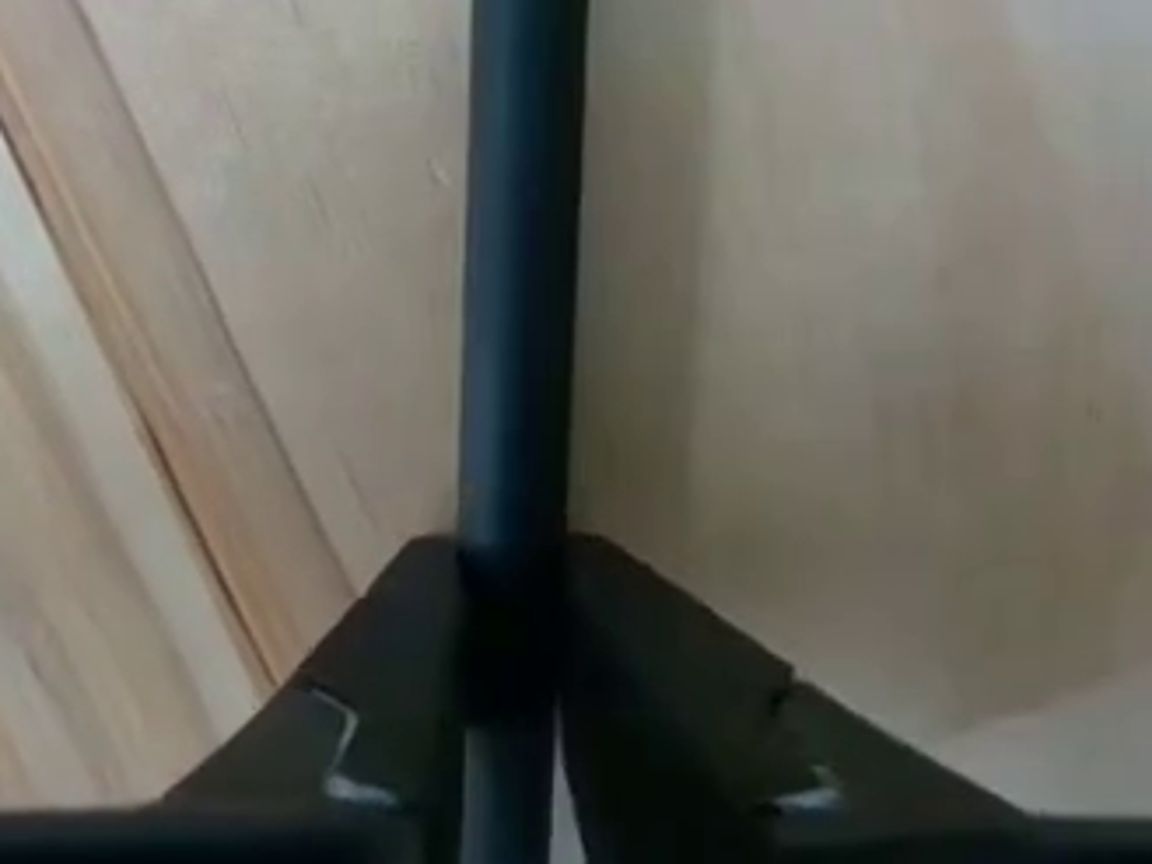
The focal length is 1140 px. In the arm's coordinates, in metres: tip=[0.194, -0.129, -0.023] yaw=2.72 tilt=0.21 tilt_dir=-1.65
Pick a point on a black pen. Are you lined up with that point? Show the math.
Black pen: pixel (523, 250)
Spot straight below the gripper: (535, 594)
Offset right in the image ~ -0.002 m
Offset up in the image ~ 0.033 m
Image right, in the arm's axes = (cos(yaw), sin(yaw)) = (cos(2.72), sin(2.72)) = (-0.912, 0.409)
Image up, in the arm's axes = (-sin(yaw), cos(yaw)) = (-0.409, -0.912)
Move = offset right * image right + offset up * image up = -0.002 * (-0.912, 0.409) + 0.033 * (-0.409, -0.912) = (-0.012, -0.031) m
Target = tip + move = (0.194, -0.129) + (-0.012, -0.031) = (0.182, -0.160) m
Length of the move = sqrt((-0.012)**2 + (-0.031)**2) = 0.033 m
Lined up (within 0.02 m)? 0.033 >= 0.02, so no
